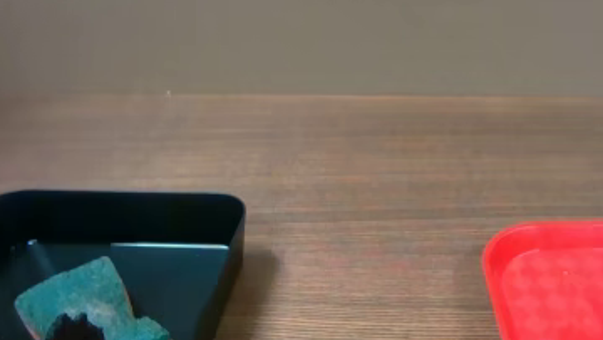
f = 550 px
How far back from the lens is the point at (x=491, y=176)?
A) 7.3 in
B) 17.6 in
C) 11.4 in
Answer: B
If I'm looking through this camera, how far away is the point at (x=84, y=170)?
A) 29.9 in
B) 20.2 in
Answer: B
What's the distance to the point at (x=471, y=327) from the camera position?
A) 19.1 in
B) 12.2 in
Answer: B
